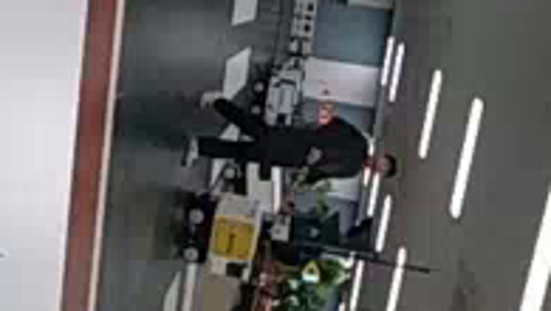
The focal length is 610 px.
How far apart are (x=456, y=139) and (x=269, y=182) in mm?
2253

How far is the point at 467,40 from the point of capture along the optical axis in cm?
734.2

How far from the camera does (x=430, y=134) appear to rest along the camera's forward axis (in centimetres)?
859.5

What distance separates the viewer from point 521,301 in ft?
15.055

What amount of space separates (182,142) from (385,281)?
5.856 metres

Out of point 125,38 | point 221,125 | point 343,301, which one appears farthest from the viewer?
point 343,301

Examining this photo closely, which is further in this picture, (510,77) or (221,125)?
(221,125)

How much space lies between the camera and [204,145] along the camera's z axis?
612.7 centimetres

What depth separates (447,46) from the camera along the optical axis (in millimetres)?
8404

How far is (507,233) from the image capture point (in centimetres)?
508.0

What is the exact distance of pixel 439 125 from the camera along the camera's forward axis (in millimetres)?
8234

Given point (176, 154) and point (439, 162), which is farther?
point (439, 162)

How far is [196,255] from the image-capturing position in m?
5.906

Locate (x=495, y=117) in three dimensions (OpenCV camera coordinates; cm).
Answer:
(202.8, -36.5, 577.9)

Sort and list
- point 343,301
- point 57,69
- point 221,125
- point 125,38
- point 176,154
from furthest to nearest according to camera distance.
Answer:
point 343,301 → point 221,125 → point 176,154 → point 125,38 → point 57,69

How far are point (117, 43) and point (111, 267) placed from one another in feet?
4.786

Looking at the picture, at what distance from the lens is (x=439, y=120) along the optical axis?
8.295 metres

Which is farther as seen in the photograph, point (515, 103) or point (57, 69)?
point (515, 103)

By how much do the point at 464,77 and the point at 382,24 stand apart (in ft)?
15.877

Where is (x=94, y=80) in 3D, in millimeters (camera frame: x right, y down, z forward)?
(-897, -372, 2962)

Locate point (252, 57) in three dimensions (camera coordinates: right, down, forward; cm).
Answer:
(-33.4, -140.5, 869.1)

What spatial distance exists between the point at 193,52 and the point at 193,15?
351mm

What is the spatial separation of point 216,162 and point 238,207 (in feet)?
4.289
